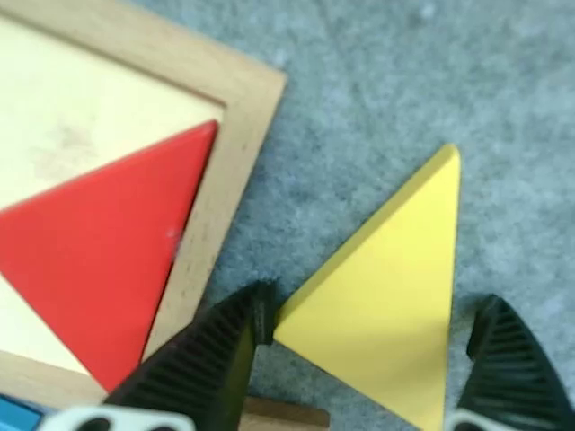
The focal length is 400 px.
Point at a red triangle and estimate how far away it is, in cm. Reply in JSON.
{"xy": [88, 246], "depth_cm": 9.9}
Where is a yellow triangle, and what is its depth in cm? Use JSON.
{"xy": [368, 319], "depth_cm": 10.8}
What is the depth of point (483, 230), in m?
0.10
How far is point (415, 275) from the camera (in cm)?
10.1
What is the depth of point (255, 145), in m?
0.09
